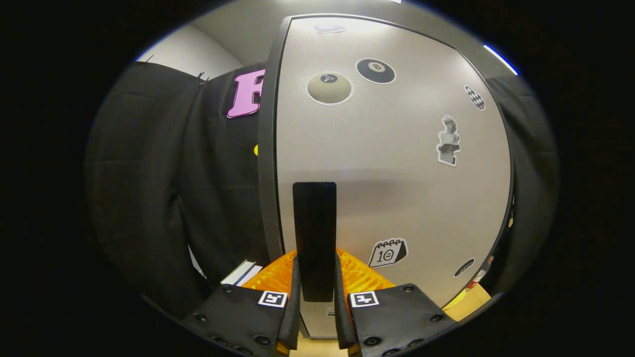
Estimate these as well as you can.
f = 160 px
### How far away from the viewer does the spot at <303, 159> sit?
The z-distance from the camera to the spot at <303, 159> is 14.1 centimeters.

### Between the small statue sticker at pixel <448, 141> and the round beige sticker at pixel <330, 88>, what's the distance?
The distance separating the small statue sticker at pixel <448, 141> and the round beige sticker at pixel <330, 88> is roughly 14.1 centimeters.

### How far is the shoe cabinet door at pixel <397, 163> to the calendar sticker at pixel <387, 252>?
Taking depth into account, the shoe cabinet door at pixel <397, 163> and the calendar sticker at pixel <387, 252> are 10.5 centimeters apart.

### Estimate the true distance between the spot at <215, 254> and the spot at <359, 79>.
A straight line from the spot at <215, 254> to the spot at <359, 79> would be 100.2 centimeters long.

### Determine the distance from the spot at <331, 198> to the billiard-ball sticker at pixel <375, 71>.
As the crow flies, the spot at <331, 198> to the billiard-ball sticker at pixel <375, 71> is 16.4 centimeters.

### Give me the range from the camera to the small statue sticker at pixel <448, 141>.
Measured from the camera, the small statue sticker at pixel <448, 141> is 13.1 centimeters away.

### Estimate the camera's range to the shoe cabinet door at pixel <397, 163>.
Seen from the camera, the shoe cabinet door at pixel <397, 163> lies at a depth of 13.7 centimeters.

